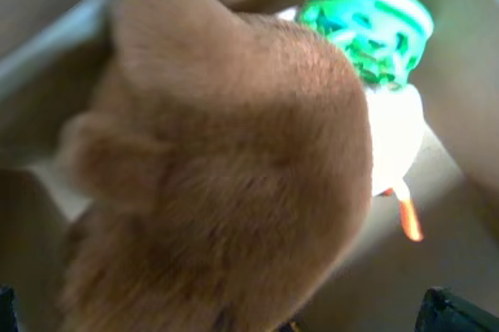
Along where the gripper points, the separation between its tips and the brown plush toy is 1.1 inches.
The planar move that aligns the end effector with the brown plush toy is 0.1 inches to the right and 1.0 inches up.
